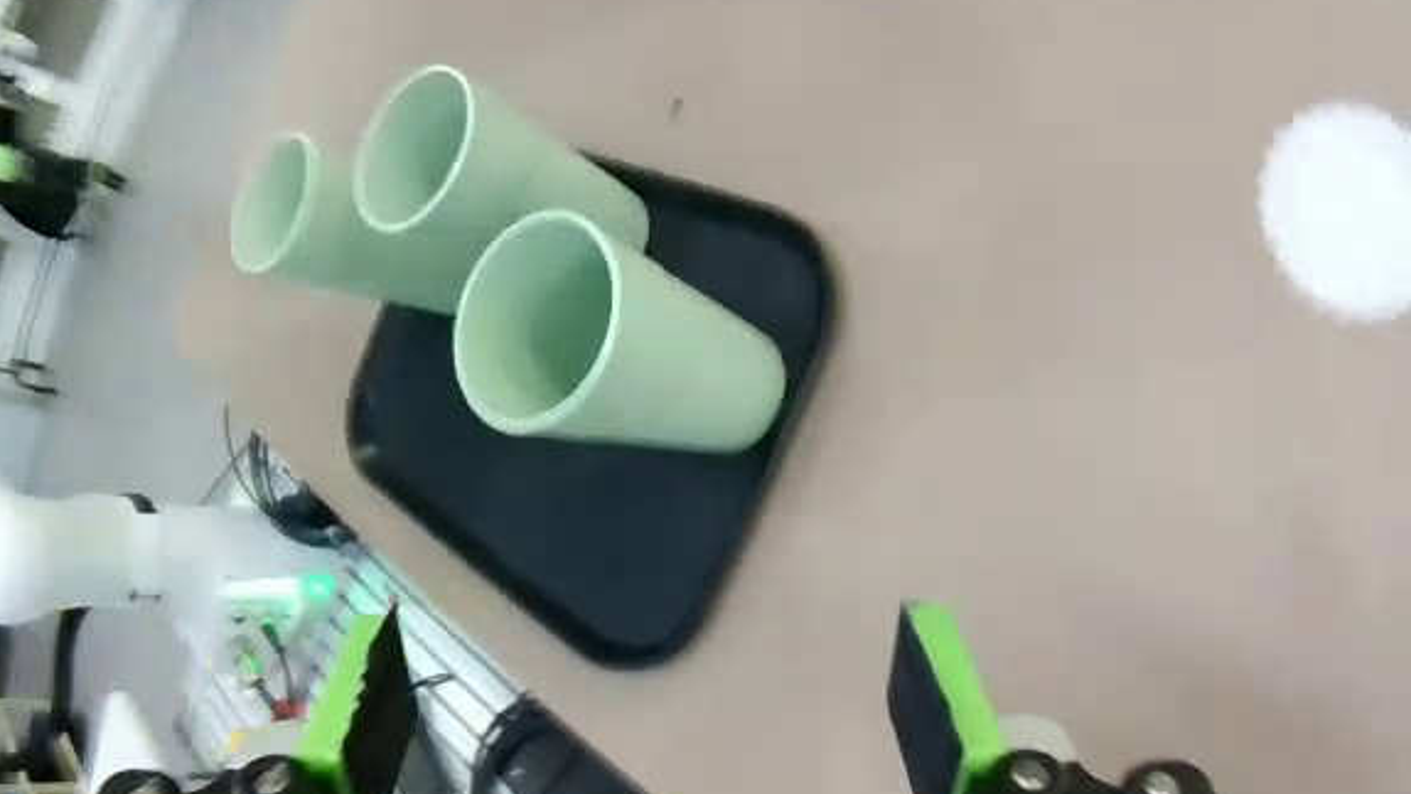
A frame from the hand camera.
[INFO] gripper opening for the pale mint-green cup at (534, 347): 3.1 in
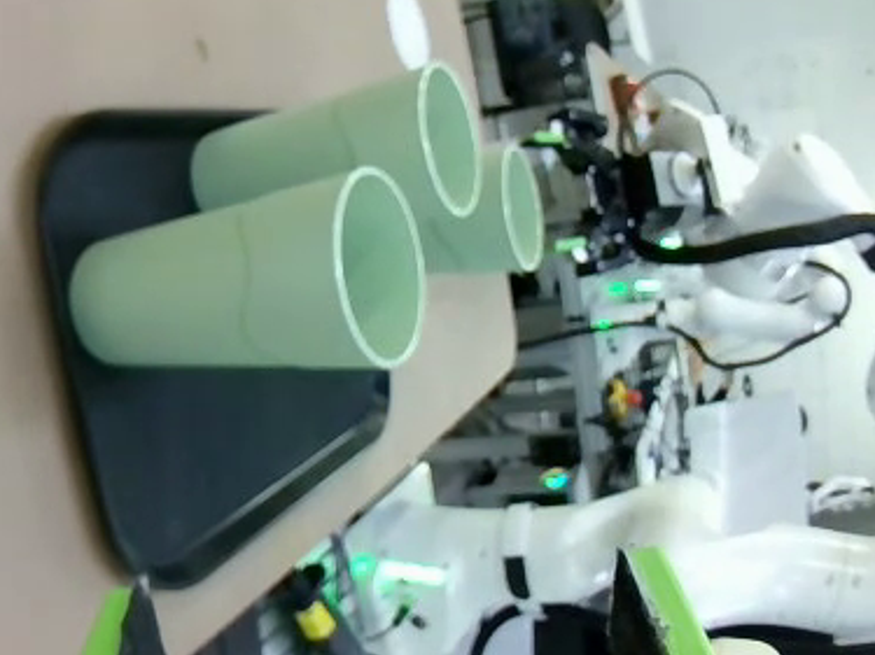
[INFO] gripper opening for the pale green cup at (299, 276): 2.8 in
